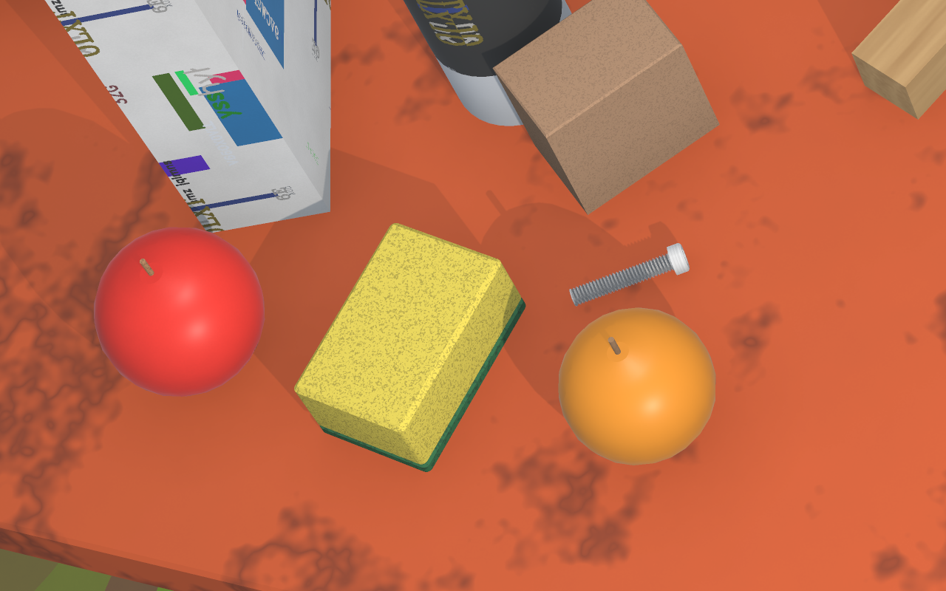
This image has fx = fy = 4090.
> Give me the range from the camera to the bolt near (633, 275). Roughly is fine. Write numbers in words.
six feet
> So how far away from us is the box near (607, 97) in this picture? Roughly is fine. Write numbers in words.
five feet
> How far does the sponge near (410, 346) lie from the point of view of this shot? Roughly is fine. Write numbers in words.
five feet
> Tell me the distance from the viewpoint to the spot at pixel (549, 122). Roughly is fine. Write numbers in words.
five feet
